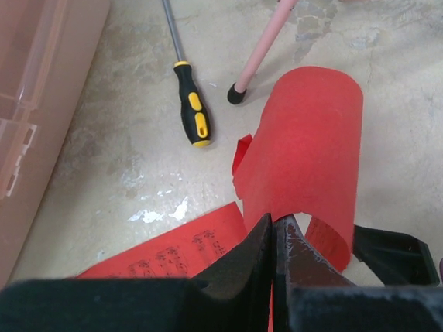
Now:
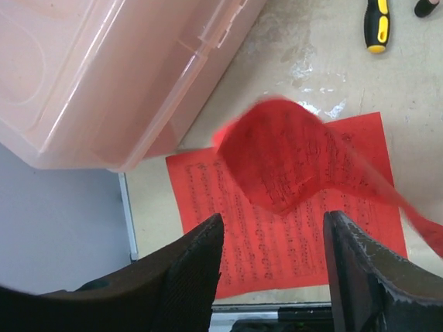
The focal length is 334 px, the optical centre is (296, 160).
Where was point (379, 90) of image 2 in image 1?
[217, 180]
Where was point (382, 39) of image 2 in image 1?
[204, 134]
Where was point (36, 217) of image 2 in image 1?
out of view
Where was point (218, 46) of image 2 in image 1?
[8, 193]
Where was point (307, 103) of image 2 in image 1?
[148, 210]
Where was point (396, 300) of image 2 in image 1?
on the gripper
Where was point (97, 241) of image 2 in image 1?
out of view
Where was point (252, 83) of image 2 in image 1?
[79, 206]
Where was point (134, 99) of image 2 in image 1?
out of view
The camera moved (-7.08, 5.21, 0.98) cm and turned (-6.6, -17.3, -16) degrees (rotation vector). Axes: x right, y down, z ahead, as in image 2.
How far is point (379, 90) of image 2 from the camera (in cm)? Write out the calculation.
Same point in image 1: (217, 180)
Lens distortion: small
With the camera's turn undone = (217, 180) rotated by (6.6, 17.3, 16) degrees = (321, 134)
Disparity in x = 321 - 379 = -58 px
Pixels from centre = 321 - 296 = 25 px
Depth = (focal length * move right - pixels from centre * move ahead) / disparity = (334 * (-7.08) - 25 * 0.98) / (-58) = (-2364.72 - 24.5) / (-58) = -2389.22 / (-58) = 41.2 cm
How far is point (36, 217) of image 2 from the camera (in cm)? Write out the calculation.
Same point in image 1: out of view, so can't triangulate
Estimated depth ~ 41.0 cm
